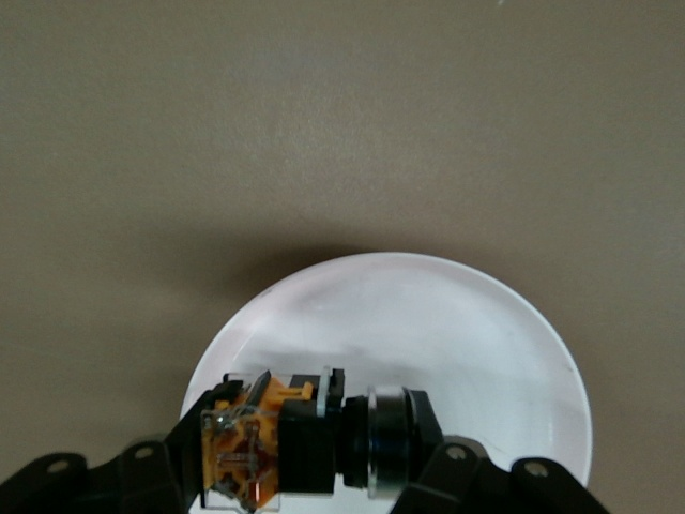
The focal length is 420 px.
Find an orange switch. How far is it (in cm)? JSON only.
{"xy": [289, 434], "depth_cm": 12.4}
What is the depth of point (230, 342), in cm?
18.1
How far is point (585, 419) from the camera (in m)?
0.180
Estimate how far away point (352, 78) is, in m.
0.179
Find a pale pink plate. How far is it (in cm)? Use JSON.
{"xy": [428, 321], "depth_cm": 19.1}
